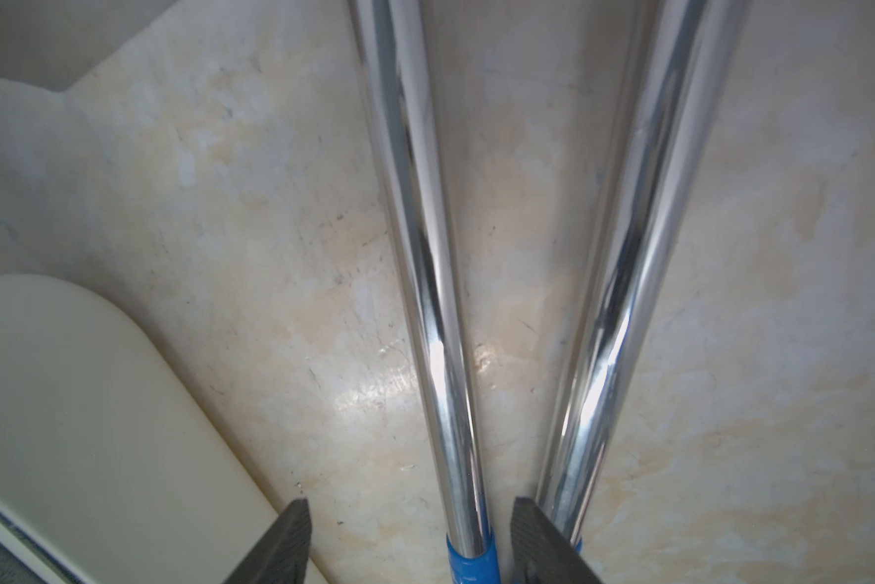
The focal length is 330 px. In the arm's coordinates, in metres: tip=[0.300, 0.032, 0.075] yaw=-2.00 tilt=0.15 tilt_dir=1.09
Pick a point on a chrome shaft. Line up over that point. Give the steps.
Chrome shaft: at (685, 33)
Going straight down, the gripper lands at: (432, 400)
Error right in the picture ≈ 0.056 m
Error up in the picture ≈ 0.108 m
Picture right, in the arm's axes = (cos(yaw), sin(yaw)) = (cos(-2.00), sin(-2.00)) = (-0.416, -0.909)
Picture up, in the arm's axes = (-sin(yaw), cos(yaw)) = (0.909, -0.416)
Move = error right × picture right + error up × picture up = 0.056 × (-0.416, -0.909) + 0.108 × (0.909, -0.416) = (0.075, -0.096) m
Target = tip + move = (0.300, 0.032) + (0.075, -0.096) = (0.375, -0.064) m
Length of the move = √(0.075² + (-0.096)²) = 0.122 m
Already lined up (within 0.02 m)? 0.122 ≥ 0.02, so no
